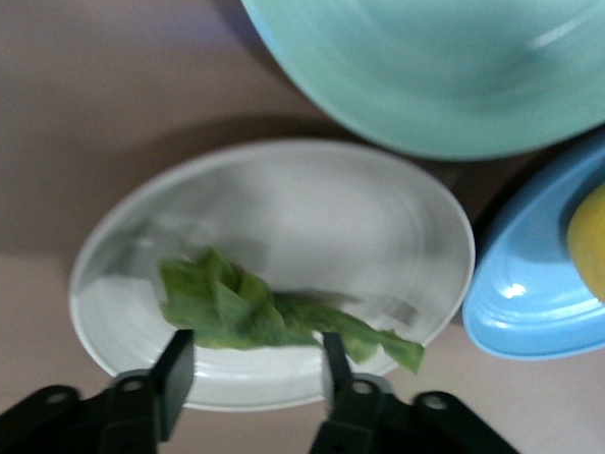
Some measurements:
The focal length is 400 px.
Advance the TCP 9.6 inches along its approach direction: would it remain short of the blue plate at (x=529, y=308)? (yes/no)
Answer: no
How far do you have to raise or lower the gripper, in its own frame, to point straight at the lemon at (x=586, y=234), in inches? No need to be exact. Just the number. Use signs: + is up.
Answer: +2
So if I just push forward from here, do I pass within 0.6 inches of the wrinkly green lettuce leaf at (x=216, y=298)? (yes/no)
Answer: no
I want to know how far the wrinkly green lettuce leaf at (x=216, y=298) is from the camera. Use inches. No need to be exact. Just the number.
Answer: 7
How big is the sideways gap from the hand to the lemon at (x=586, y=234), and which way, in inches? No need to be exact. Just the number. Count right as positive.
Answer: +6
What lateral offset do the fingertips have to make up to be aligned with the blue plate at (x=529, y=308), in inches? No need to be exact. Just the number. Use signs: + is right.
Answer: +7
